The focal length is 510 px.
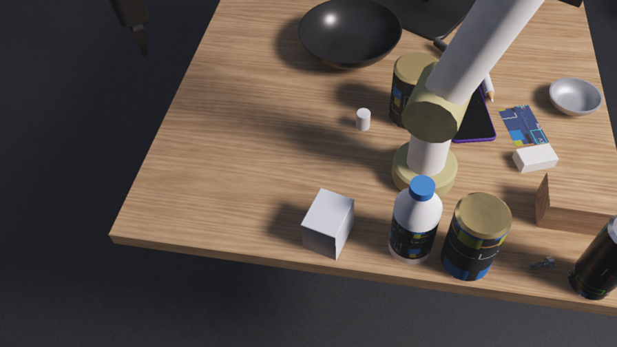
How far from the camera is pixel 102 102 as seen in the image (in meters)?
2.107

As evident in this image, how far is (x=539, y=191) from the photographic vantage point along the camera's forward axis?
2.399ft

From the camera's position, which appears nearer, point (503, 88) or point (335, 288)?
point (503, 88)

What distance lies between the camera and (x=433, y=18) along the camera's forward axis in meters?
1.003

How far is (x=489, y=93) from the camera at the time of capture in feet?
2.846

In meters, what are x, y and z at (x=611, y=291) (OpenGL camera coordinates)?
(0.379, -0.148, -0.633)

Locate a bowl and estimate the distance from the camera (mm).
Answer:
(575, 96), 864 mm

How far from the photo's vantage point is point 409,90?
2.529 ft

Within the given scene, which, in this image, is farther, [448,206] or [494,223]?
[448,206]

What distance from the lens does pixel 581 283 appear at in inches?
25.17

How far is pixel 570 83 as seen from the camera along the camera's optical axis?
0.866 m

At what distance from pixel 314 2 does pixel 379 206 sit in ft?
1.728

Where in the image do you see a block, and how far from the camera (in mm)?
(535, 158), 769 mm

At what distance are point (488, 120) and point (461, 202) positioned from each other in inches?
11.04

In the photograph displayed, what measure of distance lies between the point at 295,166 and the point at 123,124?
1.423 metres

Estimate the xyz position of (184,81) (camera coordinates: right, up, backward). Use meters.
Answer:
(-0.232, 0.172, -0.946)

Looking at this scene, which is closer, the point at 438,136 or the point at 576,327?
the point at 438,136

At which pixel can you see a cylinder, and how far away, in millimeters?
[363, 119], 824 millimeters

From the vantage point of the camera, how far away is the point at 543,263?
67.7 centimetres

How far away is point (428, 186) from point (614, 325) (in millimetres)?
1195
